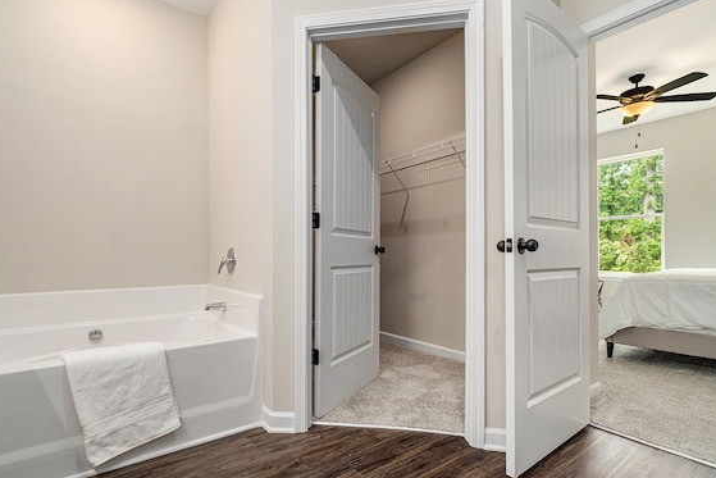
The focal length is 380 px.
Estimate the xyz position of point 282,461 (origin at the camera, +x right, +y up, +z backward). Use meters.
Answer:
(-0.33, -0.98, -1.62)

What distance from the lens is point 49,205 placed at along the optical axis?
2.21 metres

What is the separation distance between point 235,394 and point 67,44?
2.35 m

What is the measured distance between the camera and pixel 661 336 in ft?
10.4

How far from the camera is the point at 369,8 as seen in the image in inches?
76.7

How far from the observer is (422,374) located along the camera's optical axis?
2803 mm

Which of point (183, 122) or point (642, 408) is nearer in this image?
point (642, 408)

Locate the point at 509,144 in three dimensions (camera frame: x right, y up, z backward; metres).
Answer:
(0.61, 0.38, -1.57)

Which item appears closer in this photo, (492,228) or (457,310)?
(492,228)

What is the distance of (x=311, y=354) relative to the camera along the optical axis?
2.06 metres

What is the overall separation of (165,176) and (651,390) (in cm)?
360

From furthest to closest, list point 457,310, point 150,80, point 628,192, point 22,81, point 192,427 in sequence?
point 628,192, point 457,310, point 150,80, point 22,81, point 192,427

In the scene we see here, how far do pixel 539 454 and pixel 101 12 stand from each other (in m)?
3.53

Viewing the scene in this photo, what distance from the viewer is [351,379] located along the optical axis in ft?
7.74

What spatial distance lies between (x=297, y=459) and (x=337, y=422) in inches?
15.6

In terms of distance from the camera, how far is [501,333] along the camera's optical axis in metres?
1.79

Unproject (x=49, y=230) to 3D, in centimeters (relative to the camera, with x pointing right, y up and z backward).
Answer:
(-187, 5, -221)

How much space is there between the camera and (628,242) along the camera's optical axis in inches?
227

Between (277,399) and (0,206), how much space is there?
75.0 inches

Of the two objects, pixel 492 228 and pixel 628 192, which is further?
pixel 628 192

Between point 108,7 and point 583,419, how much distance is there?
147 inches

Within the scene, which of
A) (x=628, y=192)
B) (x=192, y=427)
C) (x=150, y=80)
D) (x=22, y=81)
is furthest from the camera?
(x=628, y=192)

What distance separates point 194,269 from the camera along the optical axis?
109 inches
